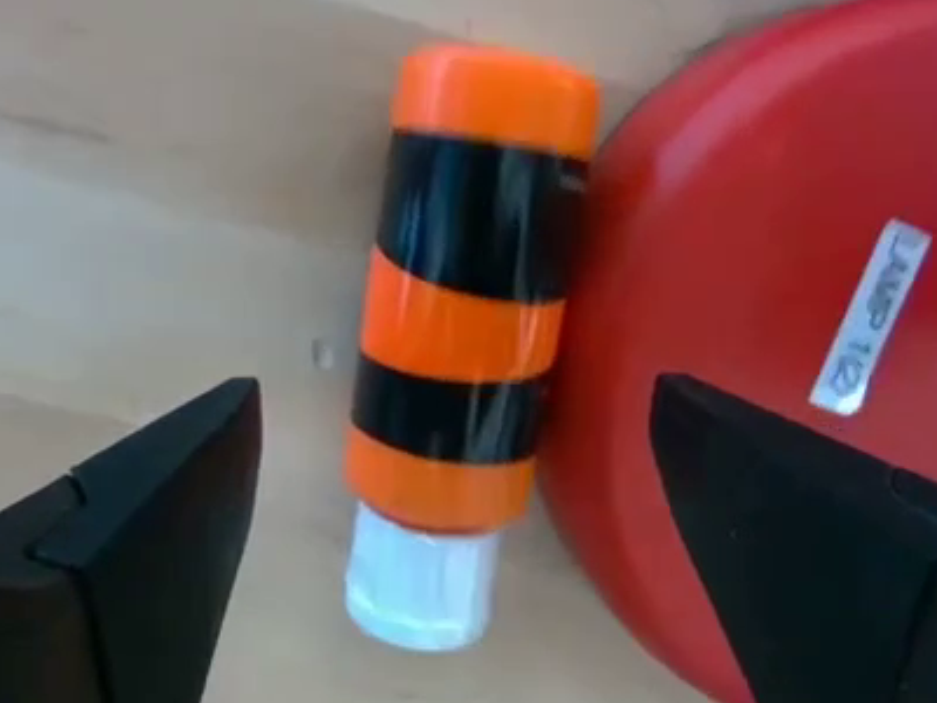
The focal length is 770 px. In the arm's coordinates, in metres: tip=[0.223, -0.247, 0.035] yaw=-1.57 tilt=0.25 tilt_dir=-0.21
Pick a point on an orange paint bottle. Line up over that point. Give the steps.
Orange paint bottle: pixel (462, 338)
Going straight down, the gripper lands at: (466, 391)
Error right in the image: about -0.001 m
Error up in the image: about 0.009 m
Image right, in the arm's axes = (cos(yaw), sin(yaw)) = (cos(-1.57), sin(-1.57)) = (0.001, -1.000)
Image up, in the arm's axes = (-sin(yaw), cos(yaw)) = (1.000, 0.001)
Move = error right * image right + error up * image up = -0.001 * (0.001, -1.000) + 0.009 * (1.000, 0.001) = (0.009, 0.001) m
New position = tip + move = (0.223, -0.247) + (0.009, 0.001) = (0.232, -0.246) m
Distance to move = sqrt(0.009^2 + 0.001^2) = 0.009 m
Lined up before moving (within 0.02 m)? 0.009 < 0.02, so yes
